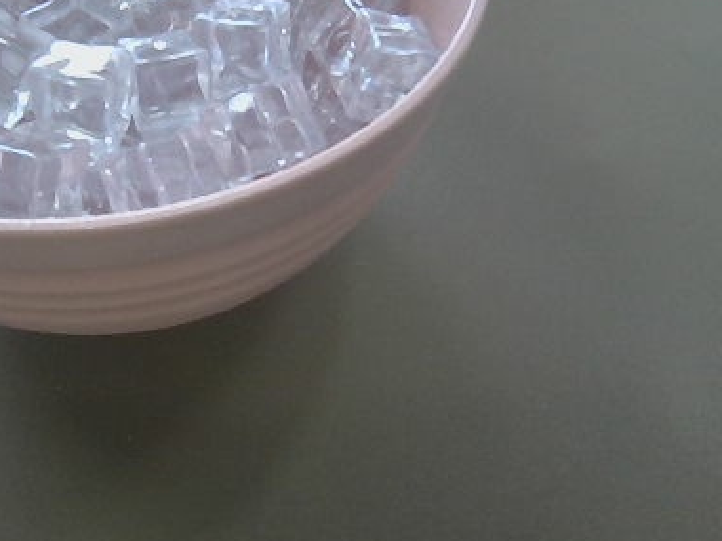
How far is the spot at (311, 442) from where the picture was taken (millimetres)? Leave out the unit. 239
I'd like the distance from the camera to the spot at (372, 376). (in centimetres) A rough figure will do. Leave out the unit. 25
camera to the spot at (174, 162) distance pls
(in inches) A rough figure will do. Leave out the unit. 8
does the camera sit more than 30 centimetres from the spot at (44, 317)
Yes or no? No.
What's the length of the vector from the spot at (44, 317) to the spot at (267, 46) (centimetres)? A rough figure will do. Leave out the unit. 10
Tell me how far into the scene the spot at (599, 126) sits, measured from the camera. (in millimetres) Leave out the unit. 327
